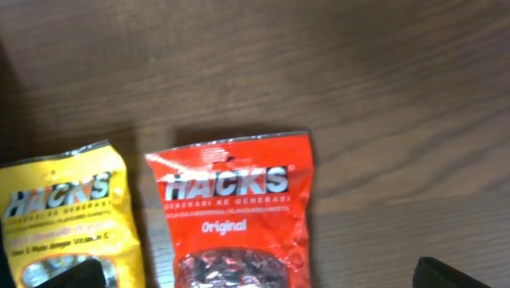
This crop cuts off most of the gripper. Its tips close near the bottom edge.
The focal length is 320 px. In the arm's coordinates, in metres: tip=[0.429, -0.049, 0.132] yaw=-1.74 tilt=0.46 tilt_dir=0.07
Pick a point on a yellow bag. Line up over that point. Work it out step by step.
Yellow bag: pixel (63, 196)
Spot straight below the gripper: (274, 223)
Gap right in the picture ≈ -0.159 m
Gap up in the picture ≈ 0.014 m
Picture right, in the arm's axes = (cos(yaw), sin(yaw)) = (cos(-1.74), sin(-1.74)) = (-0.168, -0.986)
Picture up, in the arm's axes = (-sin(yaw), cos(yaw)) = (0.986, -0.168)
Move = gap right × picture right + gap up × picture up = -0.159 × (-0.168, -0.986) + 0.014 × (0.986, -0.168) = (0.041, 0.154) m
New position = tip + move = (0.429, -0.049) + (0.041, 0.154) = (0.470, 0.105) m
Length of the move = √(0.041² + 0.154²) = 0.159 m
Already lined up (within 0.02 m)? 0.159 ≥ 0.02, so no
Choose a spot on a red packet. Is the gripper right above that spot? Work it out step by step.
Red packet: pixel (233, 182)
Spot straight below the gripper: (274, 223)
Gap right in the picture ≈ -0.029 m
Gap up in the picture ≈ 0.026 m
Picture right, in the arm's axes = (cos(yaw), sin(yaw)) = (cos(-1.74), sin(-1.74)) = (-0.168, -0.986)
Picture up, in the arm's axes = (-sin(yaw), cos(yaw)) = (0.986, -0.168)
Move = gap right × picture right + gap up × picture up = -0.029 × (-0.168, -0.986) + 0.026 × (0.986, -0.168) = (0.031, 0.024) m
New position = tip + move = (0.429, -0.049) + (0.031, 0.024) = (0.460, -0.025) m
Length of the move = √(0.031² + 0.024²) = 0.039 m
Lined up (within 0.02 m)? 0.039 ≥ 0.02, so no
